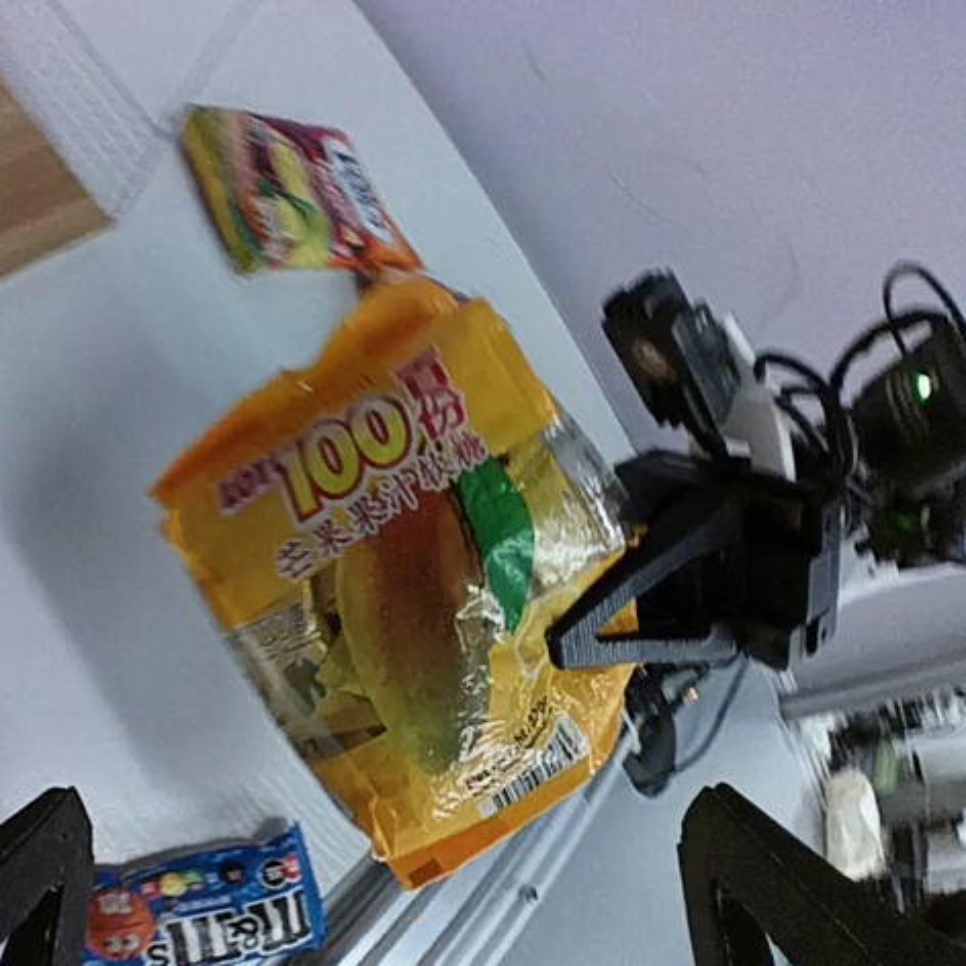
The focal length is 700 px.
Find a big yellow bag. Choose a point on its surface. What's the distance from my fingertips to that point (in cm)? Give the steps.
Where the fingertips would meet: pixel (387, 839), depth ≈ 9.3 cm
Big yellow bag: pixel (389, 522), depth ≈ 20.4 cm
Ahead = object depth - fingertip depth = 20.4 - 9.3 = 11.1 cm
Right of the fingertips ≈ 0.0 cm
Down from the fingertips ≈ -4.0 cm
Straight-line distance = sqrt(ahead^2 + right^2 + down^2) = sqrt(11.1^2 + 0.0^2 + (-4.0)^2) = 11.8 cm
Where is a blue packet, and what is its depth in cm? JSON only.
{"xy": [179, 915], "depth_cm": 23.7}
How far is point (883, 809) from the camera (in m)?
2.346
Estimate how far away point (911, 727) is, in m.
2.000
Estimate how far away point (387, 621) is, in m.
0.199
